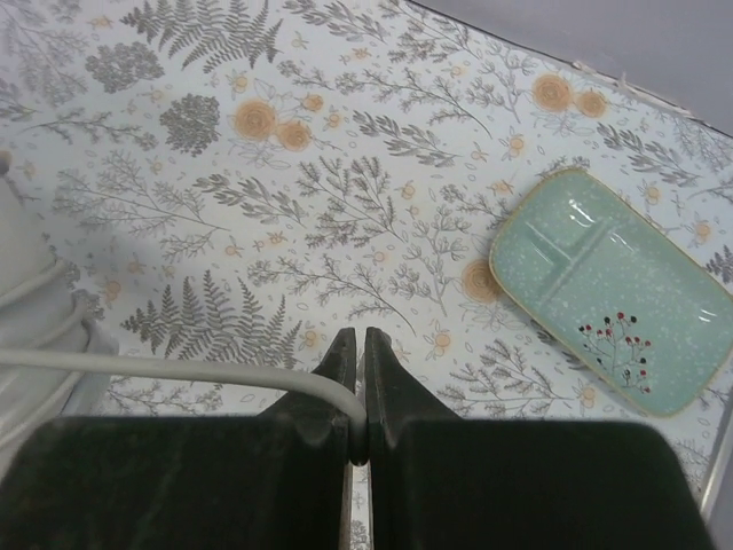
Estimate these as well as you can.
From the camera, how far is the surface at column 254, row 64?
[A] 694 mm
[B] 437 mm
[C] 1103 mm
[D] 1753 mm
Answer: [B]
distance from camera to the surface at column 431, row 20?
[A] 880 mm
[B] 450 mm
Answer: [B]
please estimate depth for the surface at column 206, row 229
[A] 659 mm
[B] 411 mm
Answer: [B]
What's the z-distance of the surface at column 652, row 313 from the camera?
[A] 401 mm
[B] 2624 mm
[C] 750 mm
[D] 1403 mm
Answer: [A]
